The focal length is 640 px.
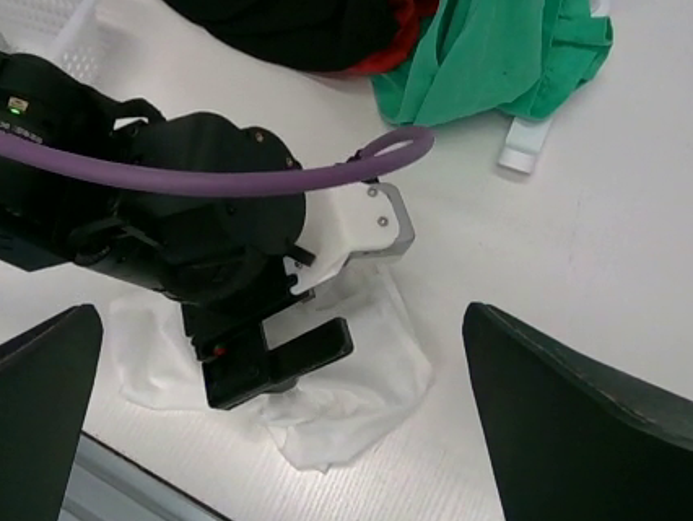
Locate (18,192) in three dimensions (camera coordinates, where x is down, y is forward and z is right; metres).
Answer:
(-0.027, 0.242, -0.132)

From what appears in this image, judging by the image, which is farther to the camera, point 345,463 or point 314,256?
point 345,463

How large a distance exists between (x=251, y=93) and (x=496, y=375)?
20.17 inches

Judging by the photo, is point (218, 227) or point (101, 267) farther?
point (101, 267)

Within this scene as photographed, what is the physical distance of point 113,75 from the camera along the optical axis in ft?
2.01

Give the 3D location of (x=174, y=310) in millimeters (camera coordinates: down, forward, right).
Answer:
(40, 504, -139)

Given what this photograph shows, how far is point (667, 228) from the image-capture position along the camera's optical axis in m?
0.52

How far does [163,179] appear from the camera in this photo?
21.4 centimetres

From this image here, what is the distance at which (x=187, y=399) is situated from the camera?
1.557ft

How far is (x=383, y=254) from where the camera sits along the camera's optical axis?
35.5 cm

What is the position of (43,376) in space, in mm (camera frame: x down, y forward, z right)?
(21, 112, -56)

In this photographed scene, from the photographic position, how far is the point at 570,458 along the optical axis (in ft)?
0.33

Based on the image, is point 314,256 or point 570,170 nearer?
point 314,256

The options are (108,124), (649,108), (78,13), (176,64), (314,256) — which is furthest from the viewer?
(176,64)

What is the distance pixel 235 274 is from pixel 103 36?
452 millimetres

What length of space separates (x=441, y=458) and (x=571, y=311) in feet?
0.49

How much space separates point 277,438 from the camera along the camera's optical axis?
46.3 centimetres

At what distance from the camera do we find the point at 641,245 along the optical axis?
51.8 cm

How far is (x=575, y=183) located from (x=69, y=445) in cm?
49.4

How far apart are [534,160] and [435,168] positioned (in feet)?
0.26

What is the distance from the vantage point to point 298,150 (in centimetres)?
56.7

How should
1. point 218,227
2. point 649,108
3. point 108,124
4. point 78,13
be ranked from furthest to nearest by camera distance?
point 649,108, point 78,13, point 108,124, point 218,227

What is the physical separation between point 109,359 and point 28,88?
0.948 feet
